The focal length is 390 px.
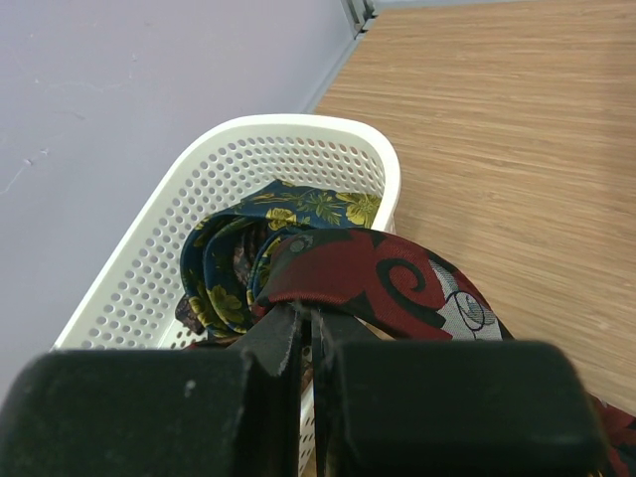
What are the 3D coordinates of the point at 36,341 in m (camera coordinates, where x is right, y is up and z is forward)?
(-0.271, -0.096, 0.370)

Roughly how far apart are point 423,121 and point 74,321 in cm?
36.9

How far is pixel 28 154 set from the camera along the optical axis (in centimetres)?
32.1

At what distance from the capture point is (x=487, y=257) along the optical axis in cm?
29.7

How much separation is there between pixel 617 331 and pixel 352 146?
0.218 metres

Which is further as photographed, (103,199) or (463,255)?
(103,199)

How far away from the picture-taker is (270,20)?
1.515ft

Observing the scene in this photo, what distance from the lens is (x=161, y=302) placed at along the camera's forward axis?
0.384 meters

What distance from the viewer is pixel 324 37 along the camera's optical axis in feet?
1.764

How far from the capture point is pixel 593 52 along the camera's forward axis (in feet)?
1.130

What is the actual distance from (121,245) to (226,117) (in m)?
0.195

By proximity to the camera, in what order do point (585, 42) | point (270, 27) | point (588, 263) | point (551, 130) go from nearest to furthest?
1. point (588, 263)
2. point (551, 130)
3. point (585, 42)
4. point (270, 27)

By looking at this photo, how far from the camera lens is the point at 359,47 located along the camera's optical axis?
0.493 metres

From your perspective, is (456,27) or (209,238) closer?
(209,238)

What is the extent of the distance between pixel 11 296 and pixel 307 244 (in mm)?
348

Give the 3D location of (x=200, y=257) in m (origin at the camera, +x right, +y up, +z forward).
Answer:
(-0.101, -0.015, 0.333)

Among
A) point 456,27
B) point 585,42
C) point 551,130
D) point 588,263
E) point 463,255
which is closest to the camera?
point 588,263

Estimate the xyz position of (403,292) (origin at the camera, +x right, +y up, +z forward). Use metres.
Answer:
(0.026, -0.016, 0.119)

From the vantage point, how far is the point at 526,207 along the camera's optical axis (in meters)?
0.302

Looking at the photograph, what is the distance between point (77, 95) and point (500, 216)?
370 mm

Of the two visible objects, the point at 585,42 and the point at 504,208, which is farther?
the point at 585,42

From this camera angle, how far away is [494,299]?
0.915ft

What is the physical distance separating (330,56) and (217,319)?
16.35 inches
